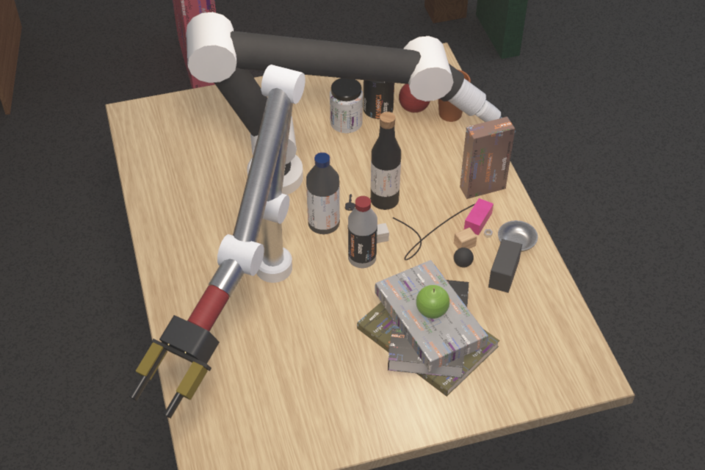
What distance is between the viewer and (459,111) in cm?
241.7

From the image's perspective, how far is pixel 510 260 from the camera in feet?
6.903

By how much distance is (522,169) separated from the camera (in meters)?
3.257

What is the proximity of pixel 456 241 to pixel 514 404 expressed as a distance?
14.92 inches

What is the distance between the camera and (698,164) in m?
3.271

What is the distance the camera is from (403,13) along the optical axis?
12.293 ft

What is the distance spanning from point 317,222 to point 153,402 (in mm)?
806

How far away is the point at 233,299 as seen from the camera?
2.108 m

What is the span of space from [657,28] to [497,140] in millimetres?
1763

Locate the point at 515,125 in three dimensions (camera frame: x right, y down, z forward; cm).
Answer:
(50.3, -33.6, 338.0)

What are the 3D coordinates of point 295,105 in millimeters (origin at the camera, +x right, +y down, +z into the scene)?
(-128, -292, 2472)

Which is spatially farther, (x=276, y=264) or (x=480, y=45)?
(x=480, y=45)

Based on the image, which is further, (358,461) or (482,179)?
(482,179)

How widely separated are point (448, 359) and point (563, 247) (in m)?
1.209

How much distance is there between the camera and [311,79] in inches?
99.62

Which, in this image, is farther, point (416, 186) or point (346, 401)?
point (416, 186)

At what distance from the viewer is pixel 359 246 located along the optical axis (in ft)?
6.925

